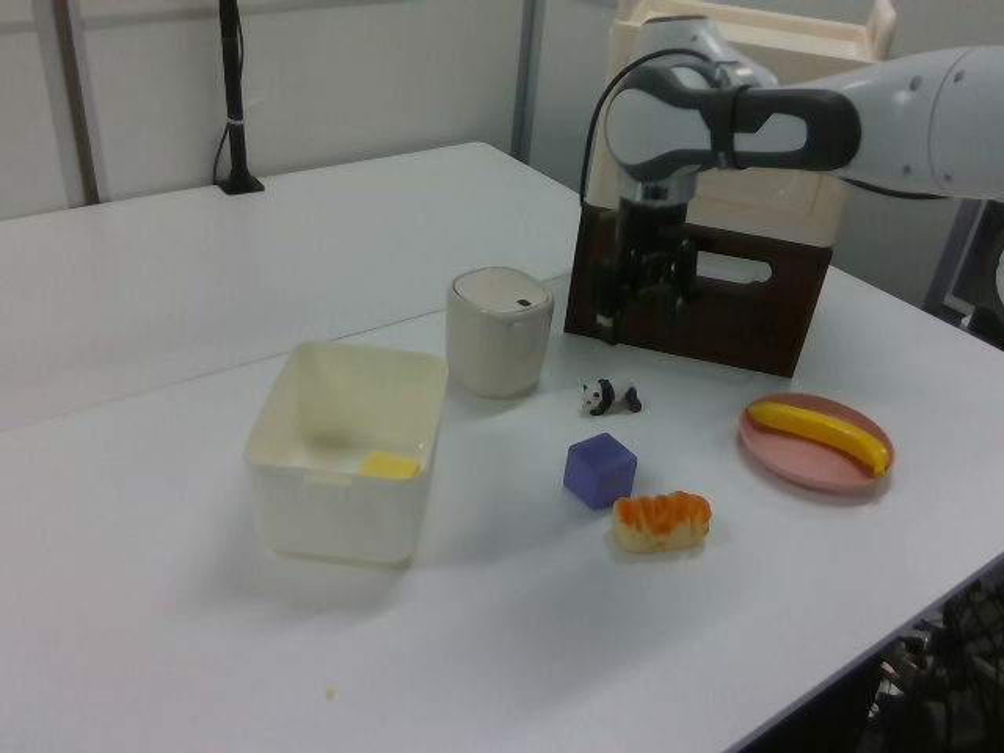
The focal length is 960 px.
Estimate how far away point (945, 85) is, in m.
0.680
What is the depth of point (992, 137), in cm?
65.3
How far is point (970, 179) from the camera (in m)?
0.684
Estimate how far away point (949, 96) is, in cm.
67.5
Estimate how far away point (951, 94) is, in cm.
67.4
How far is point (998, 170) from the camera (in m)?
0.662
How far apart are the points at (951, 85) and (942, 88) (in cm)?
0.7
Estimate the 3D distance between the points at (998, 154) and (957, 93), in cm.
5.3
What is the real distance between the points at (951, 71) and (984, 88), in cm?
3.4
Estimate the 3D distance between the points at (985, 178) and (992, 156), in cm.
2.0
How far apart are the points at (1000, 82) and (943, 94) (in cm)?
3.8
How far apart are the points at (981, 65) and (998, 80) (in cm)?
2.3
